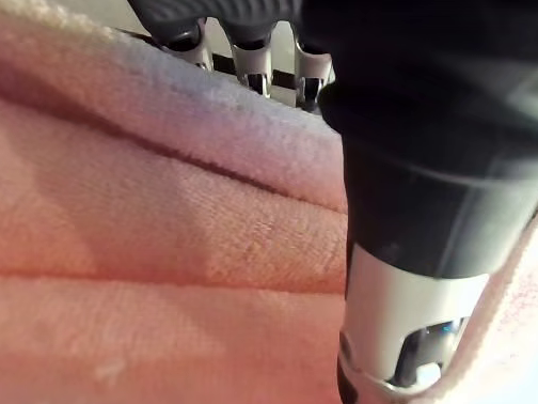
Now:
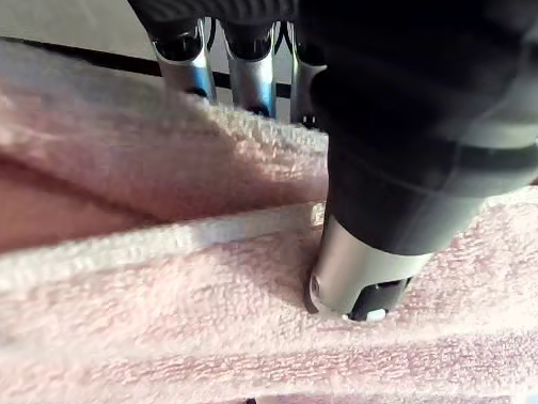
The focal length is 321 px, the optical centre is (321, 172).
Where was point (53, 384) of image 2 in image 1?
out of view
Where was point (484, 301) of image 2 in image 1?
hidden
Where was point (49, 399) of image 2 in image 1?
out of view
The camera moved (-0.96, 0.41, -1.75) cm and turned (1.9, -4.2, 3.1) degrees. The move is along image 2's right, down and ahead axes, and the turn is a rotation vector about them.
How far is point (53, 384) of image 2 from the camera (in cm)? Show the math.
Match in image 1: out of view, so can't triangulate
Depth by eye ≈ 11.8 cm
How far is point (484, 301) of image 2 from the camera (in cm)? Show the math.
Match in image 1: hidden, so can't triangulate
Depth by eye ≈ 11.4 cm
